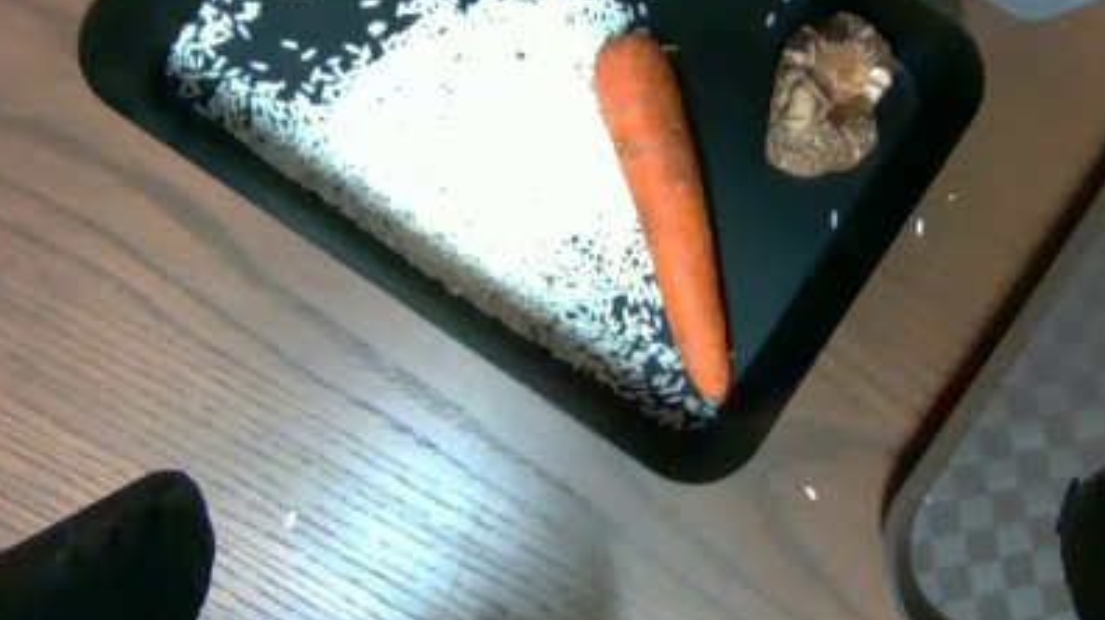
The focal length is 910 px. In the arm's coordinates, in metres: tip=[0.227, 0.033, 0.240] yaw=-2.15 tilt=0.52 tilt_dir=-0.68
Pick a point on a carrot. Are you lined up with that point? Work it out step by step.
Carrot: pixel (632, 76)
Going straight down, the gripper lands at: (603, 329)
Error right in the image: about 0.009 m
Error up in the image: about 0.092 m
Image right, in the arm's axes = (cos(yaw), sin(yaw)) = (cos(-2.15), sin(-2.15)) = (-0.547, -0.837)
Image up, in the arm's axes = (-sin(yaw), cos(yaw)) = (0.837, -0.547)
Move = error right * image right + error up * image up = 0.009 * (-0.547, -0.837) + 0.092 * (0.837, -0.547) = (0.072, -0.058) m
New position = tip + move = (0.227, 0.033) + (0.072, -0.058) = (0.299, -0.025) m
Distance to move = sqrt(0.072^2 + (-0.058)^2) = 0.092 m
Lined up (within 0.02 m)? 0.092 >= 0.02, so no
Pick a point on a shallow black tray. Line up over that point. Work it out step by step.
Shallow black tray: pixel (799, 263)
Going straight down, the gripper lands at: (603, 329)
Error right in the image: about 0.074 m
Error up in the image: about 0.026 m
Image right, in the arm's axes = (cos(yaw), sin(yaw)) = (cos(-2.15), sin(-2.15)) = (-0.547, -0.837)
Image up, in the arm's axes = (-sin(yaw), cos(yaw)) = (0.837, -0.547)
Move = error right * image right + error up * image up = 0.074 * (-0.547, -0.837) + 0.026 * (0.837, -0.547) = (-0.019, -0.076) m
New position = tip + move = (0.227, 0.033) + (-0.019, -0.076) = (0.208, -0.043) m
Distance to move = sqrt((-0.019)^2 + (-0.076)^2) = 0.078 m
Lined up before the move (within 0.02 m)? 0.078 >= 0.02, so no
